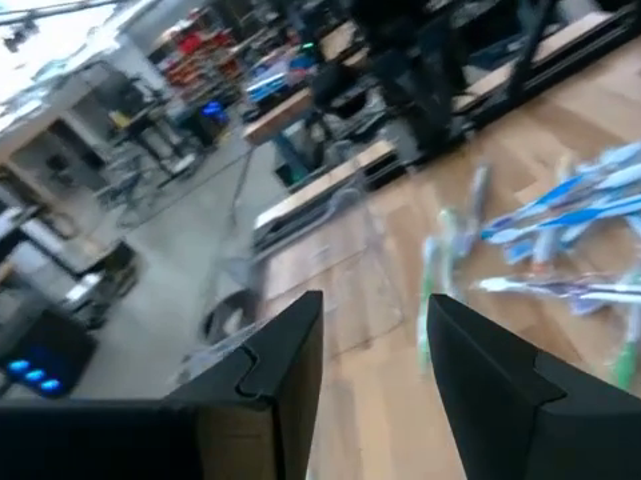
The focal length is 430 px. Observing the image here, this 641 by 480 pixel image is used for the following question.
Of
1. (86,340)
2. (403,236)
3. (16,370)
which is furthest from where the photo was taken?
(86,340)

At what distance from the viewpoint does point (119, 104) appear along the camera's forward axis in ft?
18.826

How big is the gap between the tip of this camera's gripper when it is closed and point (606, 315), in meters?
0.330

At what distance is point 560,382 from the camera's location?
0.061 m

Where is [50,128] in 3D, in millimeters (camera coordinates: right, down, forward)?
(-3350, -1385, 5520)

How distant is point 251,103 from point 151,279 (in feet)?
8.400

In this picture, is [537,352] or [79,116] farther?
[79,116]

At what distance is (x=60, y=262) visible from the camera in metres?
4.396

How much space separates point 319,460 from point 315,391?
0.375 meters

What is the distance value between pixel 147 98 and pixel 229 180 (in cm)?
196.1

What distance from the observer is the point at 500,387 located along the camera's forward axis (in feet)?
0.223

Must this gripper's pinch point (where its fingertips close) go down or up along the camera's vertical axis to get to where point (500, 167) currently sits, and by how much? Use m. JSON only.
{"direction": "up", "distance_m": 0.122}

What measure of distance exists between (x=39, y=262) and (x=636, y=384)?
197.15 inches

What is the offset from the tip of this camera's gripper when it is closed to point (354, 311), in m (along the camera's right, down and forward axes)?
(0.028, 0.071, 0.443)

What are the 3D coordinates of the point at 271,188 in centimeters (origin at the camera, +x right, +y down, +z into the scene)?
(-43.1, -46.1, 392.5)

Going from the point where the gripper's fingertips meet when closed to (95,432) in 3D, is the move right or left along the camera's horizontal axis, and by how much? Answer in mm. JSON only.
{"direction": "left", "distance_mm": 34}

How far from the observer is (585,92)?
0.602m

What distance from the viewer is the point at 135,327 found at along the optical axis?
3464mm

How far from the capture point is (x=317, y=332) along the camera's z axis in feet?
0.282

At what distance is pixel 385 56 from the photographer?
358 millimetres

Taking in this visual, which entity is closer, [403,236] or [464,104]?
[403,236]

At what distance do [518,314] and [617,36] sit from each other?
1.679 ft

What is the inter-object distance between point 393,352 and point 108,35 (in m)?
6.316

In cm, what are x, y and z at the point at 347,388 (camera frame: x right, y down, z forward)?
(3.0, 16.1, 46.5)

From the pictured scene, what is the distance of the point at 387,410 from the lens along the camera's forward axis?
413 millimetres

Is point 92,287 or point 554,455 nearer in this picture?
point 554,455

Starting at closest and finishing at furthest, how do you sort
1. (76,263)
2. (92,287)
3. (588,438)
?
1. (588,438)
2. (92,287)
3. (76,263)
